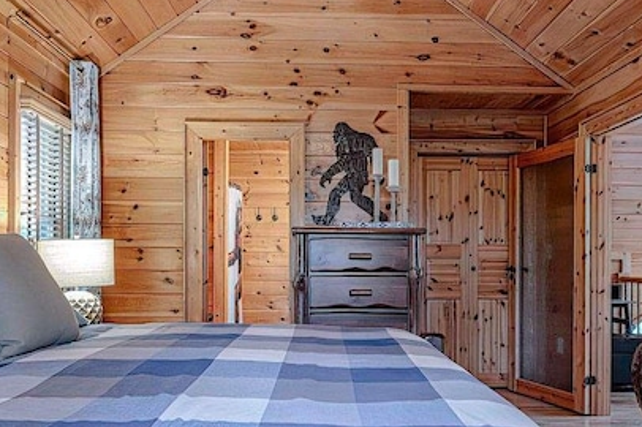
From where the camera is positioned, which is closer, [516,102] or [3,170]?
[3,170]

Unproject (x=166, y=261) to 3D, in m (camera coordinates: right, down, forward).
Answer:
(-1.11, 0.35, 4.00)

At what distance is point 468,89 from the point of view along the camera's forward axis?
4065 millimetres

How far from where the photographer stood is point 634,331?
17.5 ft

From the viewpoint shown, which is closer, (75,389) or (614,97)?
(75,389)

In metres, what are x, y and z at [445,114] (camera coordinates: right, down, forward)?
(1.06, -0.83, 4.83)

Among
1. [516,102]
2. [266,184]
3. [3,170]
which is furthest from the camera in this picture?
[266,184]

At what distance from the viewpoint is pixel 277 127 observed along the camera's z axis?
4.01 m

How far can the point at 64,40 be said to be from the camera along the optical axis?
3.55 metres

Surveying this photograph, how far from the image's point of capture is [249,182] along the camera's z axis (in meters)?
6.63

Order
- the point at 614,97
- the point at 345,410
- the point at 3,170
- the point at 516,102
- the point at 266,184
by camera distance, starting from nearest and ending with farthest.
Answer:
the point at 345,410
the point at 3,170
the point at 614,97
the point at 516,102
the point at 266,184

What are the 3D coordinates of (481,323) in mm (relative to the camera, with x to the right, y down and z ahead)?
(1405, 964, 4786)

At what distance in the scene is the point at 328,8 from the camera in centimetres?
401

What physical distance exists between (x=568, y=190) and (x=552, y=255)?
0.53 meters

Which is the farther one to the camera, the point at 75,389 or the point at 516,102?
the point at 516,102

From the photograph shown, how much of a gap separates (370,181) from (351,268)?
0.99 meters

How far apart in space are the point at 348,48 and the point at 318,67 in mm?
248

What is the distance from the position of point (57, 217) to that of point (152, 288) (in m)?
0.79

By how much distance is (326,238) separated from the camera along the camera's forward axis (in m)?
3.21

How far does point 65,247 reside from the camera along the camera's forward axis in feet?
9.74

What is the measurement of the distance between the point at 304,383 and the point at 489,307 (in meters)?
3.90

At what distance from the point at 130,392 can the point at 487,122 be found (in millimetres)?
4244

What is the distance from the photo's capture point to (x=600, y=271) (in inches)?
153
